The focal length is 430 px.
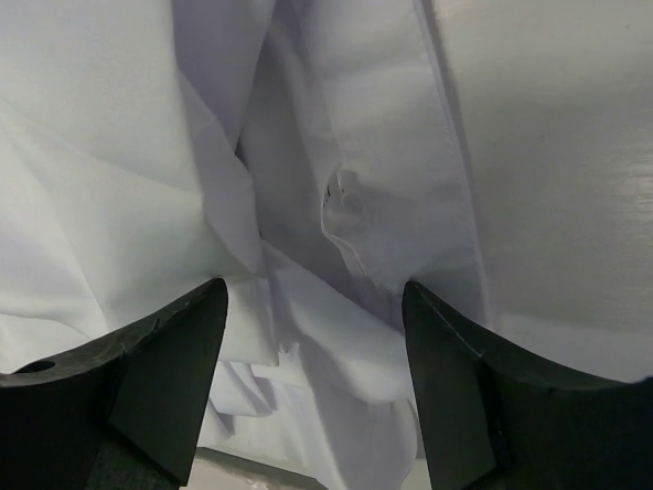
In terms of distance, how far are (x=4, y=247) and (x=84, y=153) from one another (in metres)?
0.086

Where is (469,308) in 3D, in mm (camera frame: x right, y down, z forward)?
(48, 21, 144)

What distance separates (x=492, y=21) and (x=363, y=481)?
0.571ft

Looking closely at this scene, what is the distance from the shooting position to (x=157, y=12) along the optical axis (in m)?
0.107

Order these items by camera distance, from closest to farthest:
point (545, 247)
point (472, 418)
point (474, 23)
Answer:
point (472, 418)
point (474, 23)
point (545, 247)

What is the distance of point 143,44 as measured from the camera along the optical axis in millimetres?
114

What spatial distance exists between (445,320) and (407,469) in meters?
0.116

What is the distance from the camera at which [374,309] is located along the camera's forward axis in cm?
15.7

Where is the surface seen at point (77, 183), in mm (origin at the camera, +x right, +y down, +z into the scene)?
(-84, -21, 145)

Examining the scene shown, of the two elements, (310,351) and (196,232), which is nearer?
(196,232)

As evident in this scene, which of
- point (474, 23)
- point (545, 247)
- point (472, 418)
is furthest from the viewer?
point (545, 247)

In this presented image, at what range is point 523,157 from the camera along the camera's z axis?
0.114 m

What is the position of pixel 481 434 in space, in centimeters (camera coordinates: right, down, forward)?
(2.6, 3.2, 7.3)

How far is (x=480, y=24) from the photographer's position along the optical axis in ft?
0.338

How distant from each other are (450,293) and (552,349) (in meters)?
0.037

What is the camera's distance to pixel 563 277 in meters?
0.126

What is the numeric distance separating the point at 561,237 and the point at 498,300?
29 millimetres

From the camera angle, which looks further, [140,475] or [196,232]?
[196,232]

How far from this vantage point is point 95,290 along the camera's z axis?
0.162 m

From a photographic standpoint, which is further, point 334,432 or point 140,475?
point 334,432

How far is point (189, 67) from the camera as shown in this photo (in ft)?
0.386

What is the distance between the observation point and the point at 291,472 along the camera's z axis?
0.848 feet

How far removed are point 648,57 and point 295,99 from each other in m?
0.089
